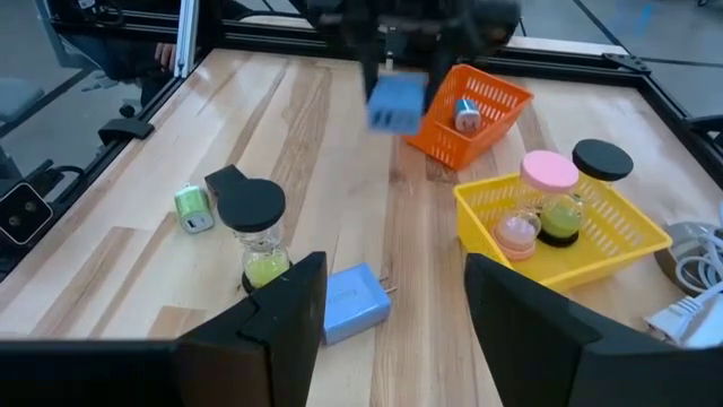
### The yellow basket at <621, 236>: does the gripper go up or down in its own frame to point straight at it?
down

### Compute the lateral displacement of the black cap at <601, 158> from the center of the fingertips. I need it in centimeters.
right 18.9 centimeters

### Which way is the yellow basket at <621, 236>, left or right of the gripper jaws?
right

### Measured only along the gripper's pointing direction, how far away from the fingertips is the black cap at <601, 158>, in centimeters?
roughly 20.2 centimeters

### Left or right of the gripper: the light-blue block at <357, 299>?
left

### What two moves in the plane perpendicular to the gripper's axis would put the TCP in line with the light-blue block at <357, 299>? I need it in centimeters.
left 1.4 centimeters, then down 11.2 centimeters

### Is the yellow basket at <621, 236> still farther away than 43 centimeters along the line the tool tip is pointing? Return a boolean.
false

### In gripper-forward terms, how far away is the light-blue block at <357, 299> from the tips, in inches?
roughly 5.7 inches

